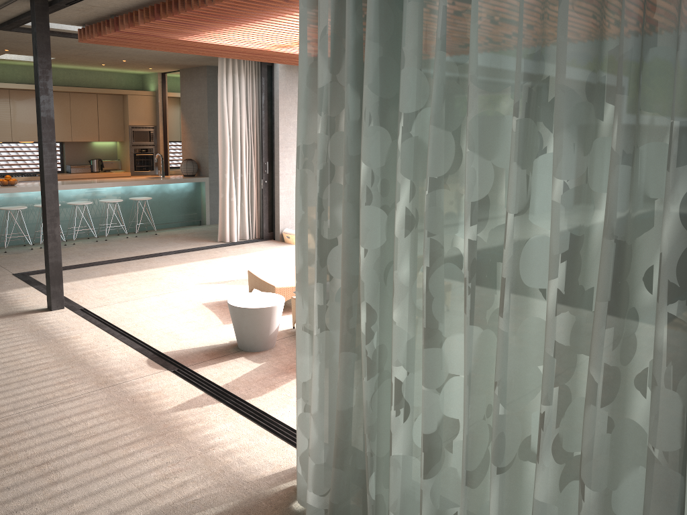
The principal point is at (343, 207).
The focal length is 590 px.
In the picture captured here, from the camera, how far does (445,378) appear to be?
2.18m

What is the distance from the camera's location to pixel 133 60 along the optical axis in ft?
33.4

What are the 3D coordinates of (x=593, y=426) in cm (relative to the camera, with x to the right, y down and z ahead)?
(71, 62, 169)

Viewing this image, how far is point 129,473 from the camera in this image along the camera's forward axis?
10.0 ft

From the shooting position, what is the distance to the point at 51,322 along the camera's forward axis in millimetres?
5439

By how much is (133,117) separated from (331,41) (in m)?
10.6

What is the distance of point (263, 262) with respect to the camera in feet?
26.6

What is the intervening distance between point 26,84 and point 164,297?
21.5 feet

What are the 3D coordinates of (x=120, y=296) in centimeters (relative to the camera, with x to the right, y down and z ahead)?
(-241, 95, 641)

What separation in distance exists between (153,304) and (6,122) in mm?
6696

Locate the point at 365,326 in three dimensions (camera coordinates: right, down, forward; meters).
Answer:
(0.09, 0.47, 2.32)

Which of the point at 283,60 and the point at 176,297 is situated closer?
the point at 176,297

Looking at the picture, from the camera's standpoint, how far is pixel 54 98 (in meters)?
11.2

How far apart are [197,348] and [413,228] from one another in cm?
326

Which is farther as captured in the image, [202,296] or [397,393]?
[202,296]

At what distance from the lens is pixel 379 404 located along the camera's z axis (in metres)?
2.37

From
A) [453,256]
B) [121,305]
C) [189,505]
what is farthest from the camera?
[121,305]

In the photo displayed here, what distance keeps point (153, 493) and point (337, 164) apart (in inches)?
72.7

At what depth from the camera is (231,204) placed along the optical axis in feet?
30.9

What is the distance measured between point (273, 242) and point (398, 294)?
7.48m

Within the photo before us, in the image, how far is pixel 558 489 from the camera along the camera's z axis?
184 centimetres

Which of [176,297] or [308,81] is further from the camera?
[176,297]

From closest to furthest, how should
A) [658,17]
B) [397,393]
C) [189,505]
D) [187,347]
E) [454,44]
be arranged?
[658,17]
[454,44]
[397,393]
[189,505]
[187,347]
